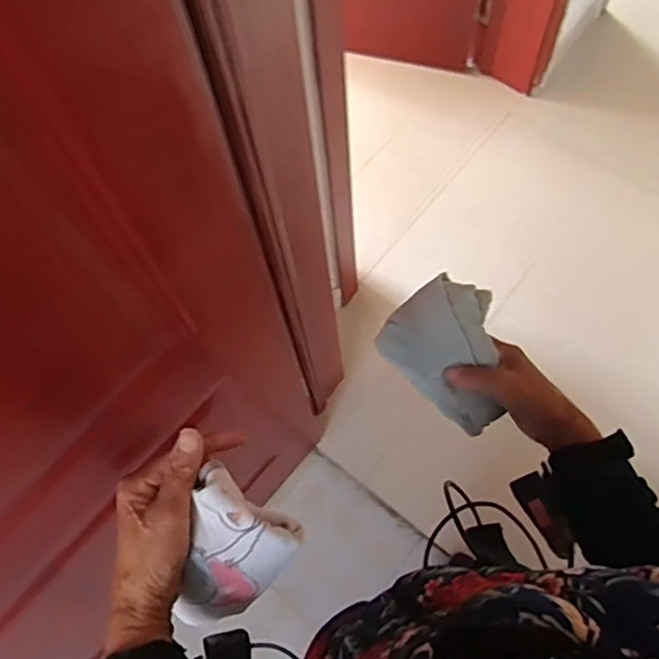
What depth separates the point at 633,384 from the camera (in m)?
1.43

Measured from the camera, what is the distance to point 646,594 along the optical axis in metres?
0.27

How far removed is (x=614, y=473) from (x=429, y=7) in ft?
5.10

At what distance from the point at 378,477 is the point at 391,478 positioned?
0.03 meters

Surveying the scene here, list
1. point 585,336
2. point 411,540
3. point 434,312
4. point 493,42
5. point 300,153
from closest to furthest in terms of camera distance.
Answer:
point 434,312 < point 300,153 < point 411,540 < point 585,336 < point 493,42

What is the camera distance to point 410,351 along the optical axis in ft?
2.04

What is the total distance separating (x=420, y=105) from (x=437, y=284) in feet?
4.25

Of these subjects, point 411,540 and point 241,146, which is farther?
point 411,540

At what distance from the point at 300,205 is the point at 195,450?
0.44 metres

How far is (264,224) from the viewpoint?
732 millimetres

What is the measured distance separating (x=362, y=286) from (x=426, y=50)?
0.79 metres

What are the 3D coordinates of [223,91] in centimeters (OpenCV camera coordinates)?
(-9.3, -20.8, 54.8)

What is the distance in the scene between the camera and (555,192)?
1.62 metres

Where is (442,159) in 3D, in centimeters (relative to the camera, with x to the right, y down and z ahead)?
(32.3, -48.3, 177.5)

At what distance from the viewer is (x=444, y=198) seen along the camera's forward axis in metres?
1.68

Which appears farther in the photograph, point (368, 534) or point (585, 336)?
point (585, 336)

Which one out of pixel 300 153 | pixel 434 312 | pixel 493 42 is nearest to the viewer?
pixel 434 312

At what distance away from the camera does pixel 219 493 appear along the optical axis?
40.5cm

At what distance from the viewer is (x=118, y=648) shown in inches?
15.89

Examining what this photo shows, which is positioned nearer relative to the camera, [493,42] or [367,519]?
[367,519]

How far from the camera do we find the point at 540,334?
4.972 ft

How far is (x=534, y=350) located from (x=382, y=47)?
3.381ft

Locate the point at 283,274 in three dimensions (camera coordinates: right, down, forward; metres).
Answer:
(-0.062, -0.075, 0.860)
